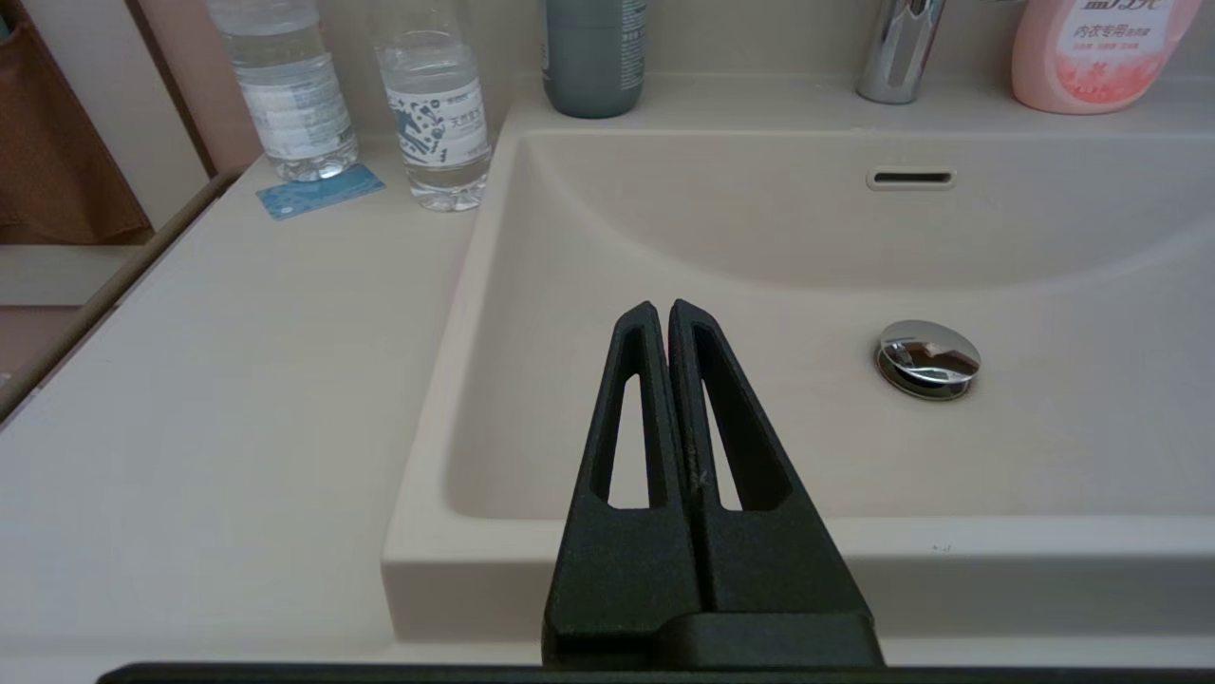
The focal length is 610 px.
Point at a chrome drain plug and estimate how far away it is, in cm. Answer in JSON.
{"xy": [930, 359], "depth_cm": 41.9}
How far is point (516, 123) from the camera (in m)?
0.447
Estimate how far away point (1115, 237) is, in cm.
46.3
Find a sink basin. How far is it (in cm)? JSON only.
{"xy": [1014, 500], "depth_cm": 34.9}
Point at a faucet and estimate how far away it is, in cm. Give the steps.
Pixel: (896, 58)
Edge pixels: (871, 40), (927, 55)
Span in the image = sqrt((927 - 871)^2 + (55 - 40)^2) = 58 px
True span: about 4.3 cm
Depth = focal length * true span / span in the image = 610 * 4.3 / 58 = 45.2 cm
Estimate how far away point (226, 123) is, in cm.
55.6
